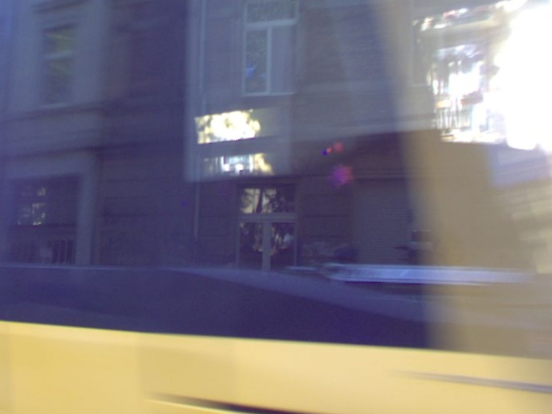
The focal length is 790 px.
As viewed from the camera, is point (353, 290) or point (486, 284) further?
point (353, 290)

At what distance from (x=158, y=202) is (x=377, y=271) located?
70 centimetres

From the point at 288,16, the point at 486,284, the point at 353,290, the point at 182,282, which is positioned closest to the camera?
the point at 486,284

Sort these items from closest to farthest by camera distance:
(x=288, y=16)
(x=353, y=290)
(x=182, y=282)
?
1. (x=353, y=290)
2. (x=182, y=282)
3. (x=288, y=16)

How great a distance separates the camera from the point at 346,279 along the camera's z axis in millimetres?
2230

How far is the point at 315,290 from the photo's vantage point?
2.24 m

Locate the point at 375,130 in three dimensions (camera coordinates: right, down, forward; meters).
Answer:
(0.25, -0.20, 2.25)

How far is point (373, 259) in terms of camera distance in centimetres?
220

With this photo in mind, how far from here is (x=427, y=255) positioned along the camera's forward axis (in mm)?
2129

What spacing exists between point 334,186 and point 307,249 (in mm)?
184

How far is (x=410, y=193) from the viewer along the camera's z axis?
2170 mm

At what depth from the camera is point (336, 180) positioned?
241 centimetres

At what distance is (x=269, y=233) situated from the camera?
7.64 feet

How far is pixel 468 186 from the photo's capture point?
2.17 metres

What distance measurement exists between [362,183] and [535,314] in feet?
1.66

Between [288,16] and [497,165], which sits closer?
[497,165]

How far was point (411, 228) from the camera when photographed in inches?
86.7

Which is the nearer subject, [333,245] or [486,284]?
[486,284]

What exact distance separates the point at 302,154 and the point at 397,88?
1.10 ft

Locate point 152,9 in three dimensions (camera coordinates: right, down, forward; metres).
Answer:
(-0.42, -0.66, 2.74)

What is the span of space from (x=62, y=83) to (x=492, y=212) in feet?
14.0

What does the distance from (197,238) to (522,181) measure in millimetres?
887

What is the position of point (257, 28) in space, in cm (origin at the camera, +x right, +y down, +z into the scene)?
(-6, -54, 254)
